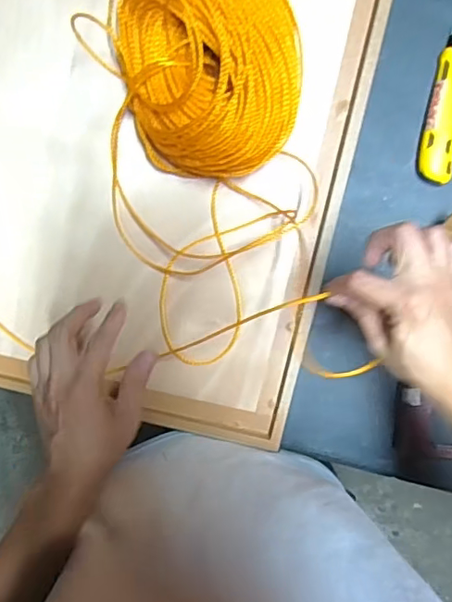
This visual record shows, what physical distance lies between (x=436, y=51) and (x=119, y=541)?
57.0 centimetres

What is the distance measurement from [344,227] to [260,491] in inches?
11.95

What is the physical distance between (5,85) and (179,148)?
0.741ft

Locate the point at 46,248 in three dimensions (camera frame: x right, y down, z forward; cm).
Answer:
(-20.4, -5.7, 62.0)

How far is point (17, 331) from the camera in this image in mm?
629

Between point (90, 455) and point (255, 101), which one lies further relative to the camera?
point (255, 101)

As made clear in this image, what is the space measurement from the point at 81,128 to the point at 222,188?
0.552ft

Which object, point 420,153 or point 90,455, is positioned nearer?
point 90,455

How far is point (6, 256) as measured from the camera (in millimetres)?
626

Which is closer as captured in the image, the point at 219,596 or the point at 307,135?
the point at 219,596

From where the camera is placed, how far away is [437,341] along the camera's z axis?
403 millimetres

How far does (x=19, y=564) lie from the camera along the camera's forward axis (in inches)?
15.23

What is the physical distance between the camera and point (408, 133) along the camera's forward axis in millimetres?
602

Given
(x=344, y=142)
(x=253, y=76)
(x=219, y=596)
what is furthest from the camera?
(x=344, y=142)

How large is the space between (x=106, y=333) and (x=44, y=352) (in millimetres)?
52

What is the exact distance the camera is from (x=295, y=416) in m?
0.63

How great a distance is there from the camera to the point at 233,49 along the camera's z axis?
511 millimetres

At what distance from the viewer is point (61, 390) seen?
16.58 inches

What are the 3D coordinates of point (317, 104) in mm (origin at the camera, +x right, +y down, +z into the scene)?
(95, -203, 609)

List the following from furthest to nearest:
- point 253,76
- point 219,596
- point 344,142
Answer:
point 344,142 → point 253,76 → point 219,596

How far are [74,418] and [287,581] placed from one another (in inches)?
8.13

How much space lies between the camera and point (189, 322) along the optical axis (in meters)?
0.61

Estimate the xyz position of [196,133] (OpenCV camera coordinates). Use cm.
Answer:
(-2.9, -15.6, 53.9)
